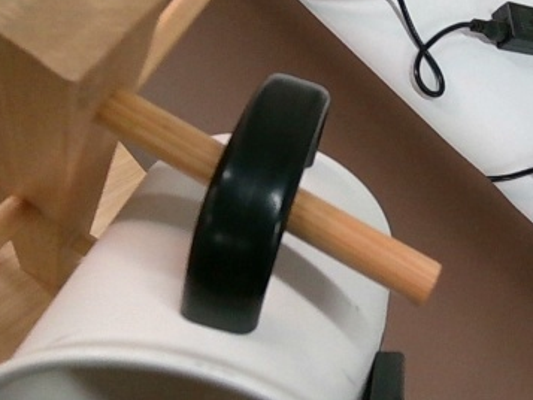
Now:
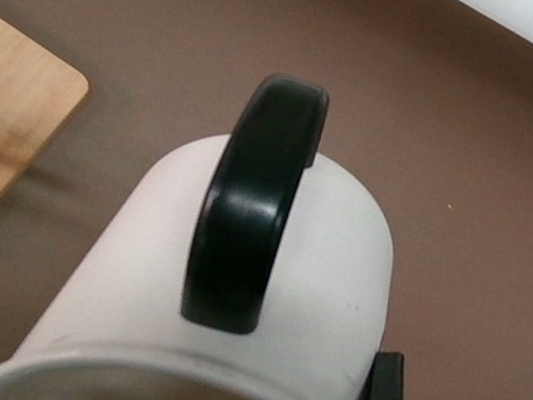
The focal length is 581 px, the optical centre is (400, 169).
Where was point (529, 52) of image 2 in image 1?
out of view
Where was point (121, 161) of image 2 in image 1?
hidden
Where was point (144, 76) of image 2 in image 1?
hidden
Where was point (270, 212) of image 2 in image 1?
moved
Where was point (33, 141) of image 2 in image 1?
hidden
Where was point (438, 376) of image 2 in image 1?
out of view
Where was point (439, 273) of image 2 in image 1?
out of view
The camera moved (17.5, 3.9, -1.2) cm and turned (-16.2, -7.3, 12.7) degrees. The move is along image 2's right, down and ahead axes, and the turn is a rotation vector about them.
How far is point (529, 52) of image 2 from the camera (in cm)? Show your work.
Same point in image 1: out of view, so can't triangulate
Depth ≈ 59.6 cm
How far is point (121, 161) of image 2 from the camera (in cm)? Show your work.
Same point in image 1: hidden, so can't triangulate
Depth ≈ 45.5 cm
